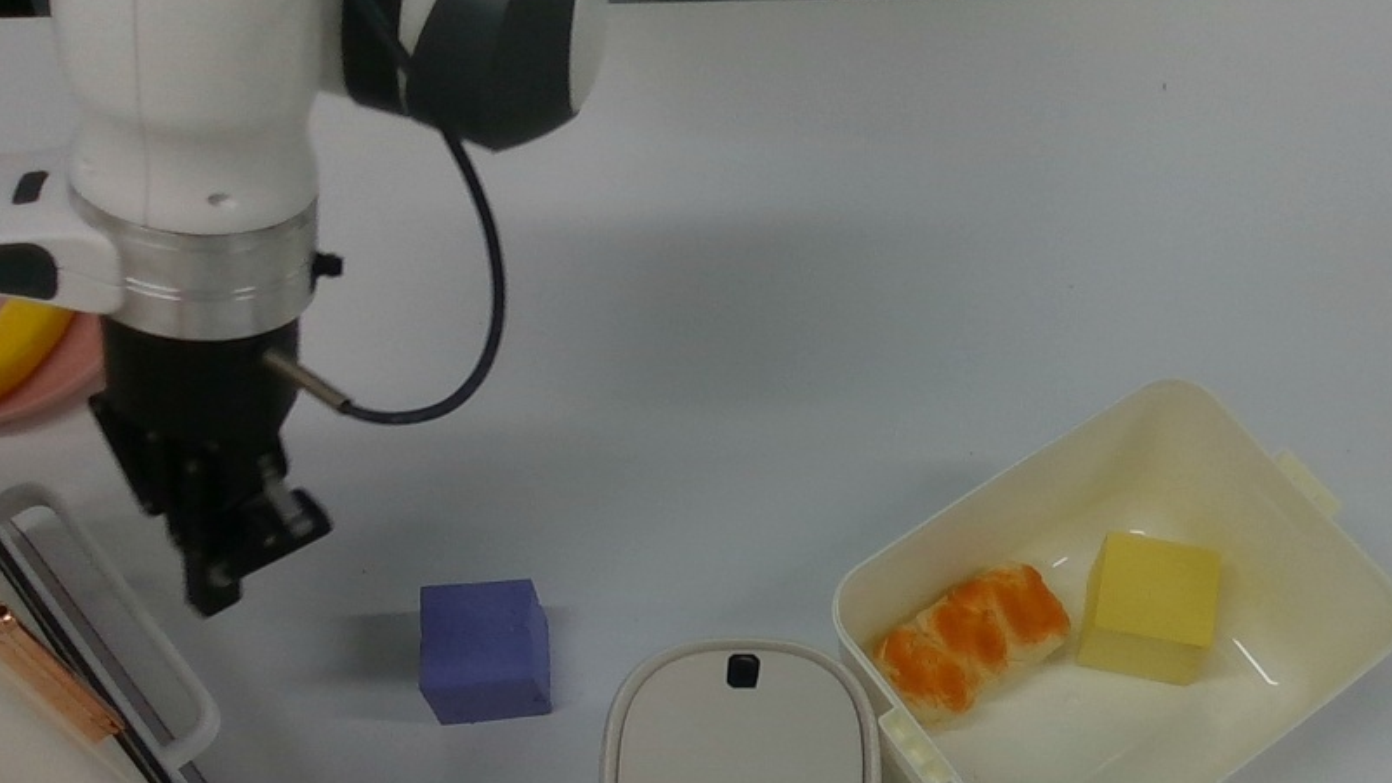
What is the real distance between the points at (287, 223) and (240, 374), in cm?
6.9
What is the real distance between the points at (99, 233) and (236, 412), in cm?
8.8
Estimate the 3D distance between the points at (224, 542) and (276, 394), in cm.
9.9
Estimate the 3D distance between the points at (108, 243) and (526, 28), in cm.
16.9
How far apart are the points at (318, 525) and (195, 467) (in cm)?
5.4
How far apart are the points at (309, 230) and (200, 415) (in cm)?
8.9
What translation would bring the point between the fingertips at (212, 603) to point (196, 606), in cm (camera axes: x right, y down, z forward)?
-0.2, 0.1, -1.3
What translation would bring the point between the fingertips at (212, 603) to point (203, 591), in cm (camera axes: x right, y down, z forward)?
0.4, -0.6, -2.0
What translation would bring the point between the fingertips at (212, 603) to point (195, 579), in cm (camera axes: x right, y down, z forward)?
0.2, -1.2, -2.5
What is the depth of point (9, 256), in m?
0.551
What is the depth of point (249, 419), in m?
0.619
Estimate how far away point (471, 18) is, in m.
0.566
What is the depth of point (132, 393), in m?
0.604
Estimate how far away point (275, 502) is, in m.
0.646
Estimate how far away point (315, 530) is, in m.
0.655
